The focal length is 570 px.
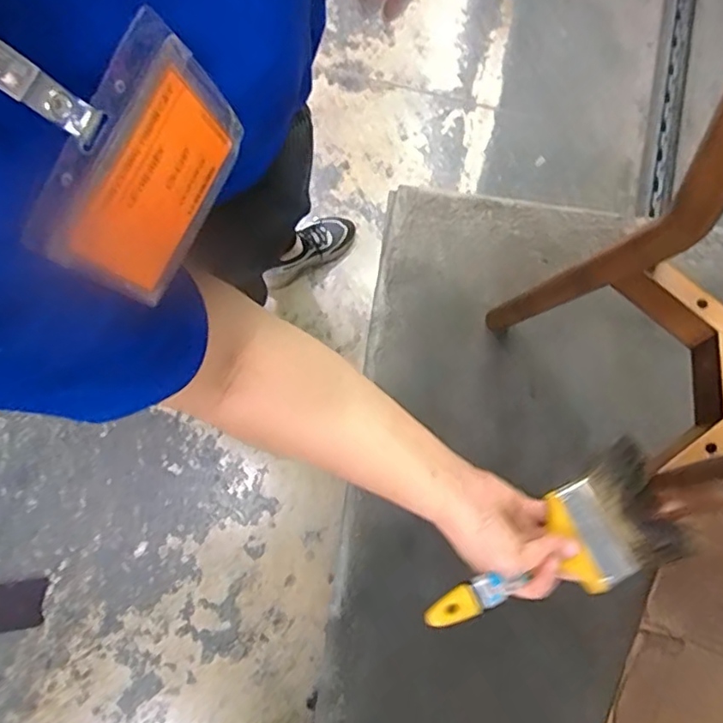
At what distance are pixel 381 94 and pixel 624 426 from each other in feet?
3.647

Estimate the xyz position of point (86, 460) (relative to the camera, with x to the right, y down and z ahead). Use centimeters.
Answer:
(-60.7, 21.9, 129.8)

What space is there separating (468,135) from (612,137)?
38.1 centimetres

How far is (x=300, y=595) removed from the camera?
4.069ft

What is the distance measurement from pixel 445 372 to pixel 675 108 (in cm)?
109.0

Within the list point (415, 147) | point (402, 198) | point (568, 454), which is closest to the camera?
point (568, 454)

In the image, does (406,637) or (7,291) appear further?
(406,637)

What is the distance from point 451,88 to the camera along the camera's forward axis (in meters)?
1.544

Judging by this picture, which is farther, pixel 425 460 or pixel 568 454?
pixel 568 454

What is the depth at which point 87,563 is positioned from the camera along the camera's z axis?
1.268 metres

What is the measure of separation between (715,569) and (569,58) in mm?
1348

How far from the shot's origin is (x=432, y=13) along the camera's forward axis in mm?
1586

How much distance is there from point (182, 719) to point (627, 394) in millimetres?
1096

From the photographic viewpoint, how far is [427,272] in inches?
39.50

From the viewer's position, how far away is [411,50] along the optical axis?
61.70 inches

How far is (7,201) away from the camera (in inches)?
8.09

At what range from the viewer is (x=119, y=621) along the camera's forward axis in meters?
1.241

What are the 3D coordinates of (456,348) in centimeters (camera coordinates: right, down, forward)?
(16.4, -2.2, 97.1)

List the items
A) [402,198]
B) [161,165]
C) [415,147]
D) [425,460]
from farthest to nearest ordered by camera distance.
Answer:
[415,147], [402,198], [425,460], [161,165]

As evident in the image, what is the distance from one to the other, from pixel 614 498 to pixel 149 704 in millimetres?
1146

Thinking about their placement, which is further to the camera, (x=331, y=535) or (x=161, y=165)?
(x=331, y=535)

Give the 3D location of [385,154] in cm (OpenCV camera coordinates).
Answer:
(6.6, -54.0, 150.5)

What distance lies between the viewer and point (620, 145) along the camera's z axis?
1482 millimetres
